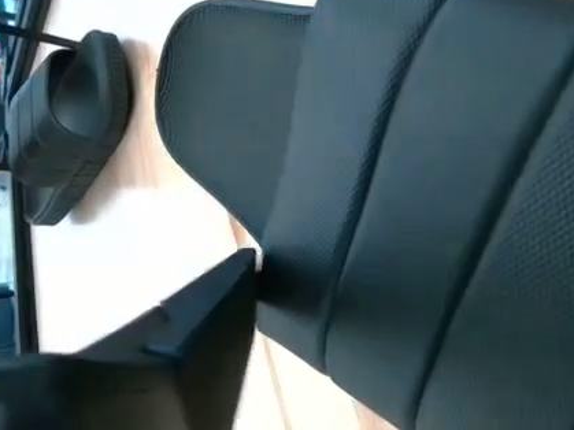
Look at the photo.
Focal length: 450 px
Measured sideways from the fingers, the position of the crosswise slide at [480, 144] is 1.1 cm right.
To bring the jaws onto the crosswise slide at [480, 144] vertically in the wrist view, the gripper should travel 3.9 cm up.
